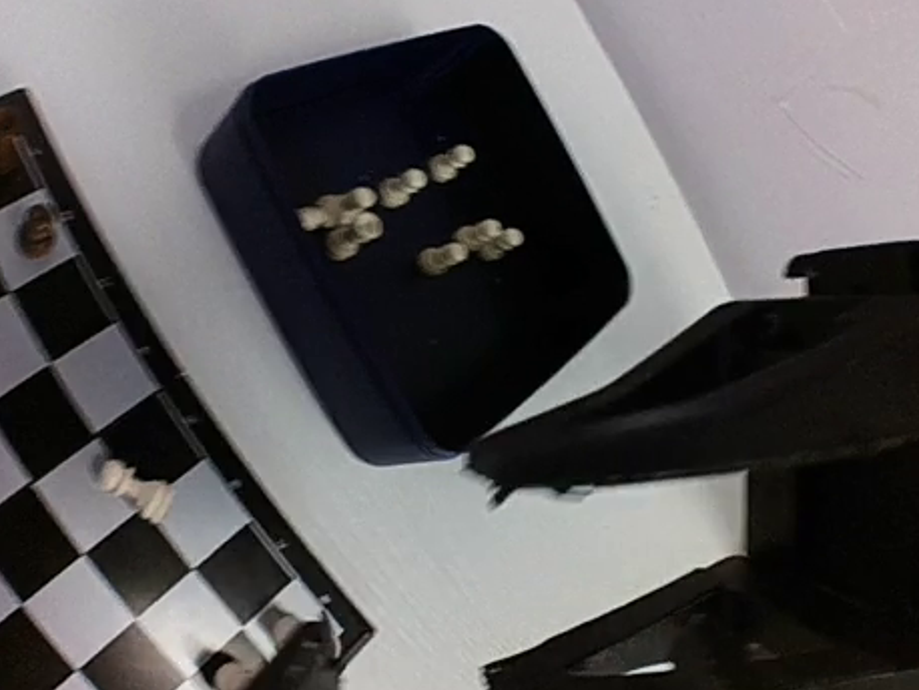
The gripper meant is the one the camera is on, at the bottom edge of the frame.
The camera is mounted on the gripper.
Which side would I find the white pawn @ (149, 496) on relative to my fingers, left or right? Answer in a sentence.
With respect to the fingers, the white pawn @ (149, 496) is located on the left.
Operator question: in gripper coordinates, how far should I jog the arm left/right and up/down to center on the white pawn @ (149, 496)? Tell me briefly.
Move 5.4 inches to the left and 3.0 inches down.
